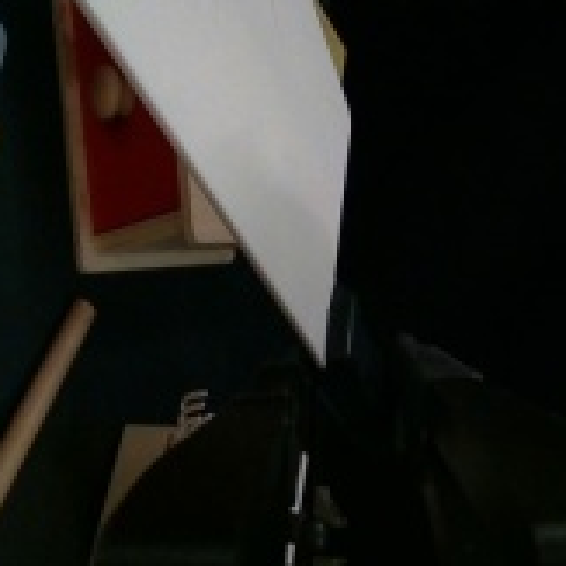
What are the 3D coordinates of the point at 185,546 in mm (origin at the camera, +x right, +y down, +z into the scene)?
(-13, 26, 72)

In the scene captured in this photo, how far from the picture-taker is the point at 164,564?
72 mm

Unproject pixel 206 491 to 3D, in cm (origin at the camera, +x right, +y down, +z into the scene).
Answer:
(-1.1, 2.4, 8.3)

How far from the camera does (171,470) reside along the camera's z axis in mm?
88

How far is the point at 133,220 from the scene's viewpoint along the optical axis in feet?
1.23

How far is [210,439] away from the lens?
0.319ft

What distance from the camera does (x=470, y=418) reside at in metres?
0.10

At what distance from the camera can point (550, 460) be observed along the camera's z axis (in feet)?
0.26

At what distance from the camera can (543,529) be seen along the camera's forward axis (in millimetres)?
68

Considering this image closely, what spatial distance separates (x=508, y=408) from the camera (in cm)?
9.7

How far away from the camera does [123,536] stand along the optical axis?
0.07 metres

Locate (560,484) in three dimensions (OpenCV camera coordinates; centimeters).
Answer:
(4.0, 2.2, 7.4)
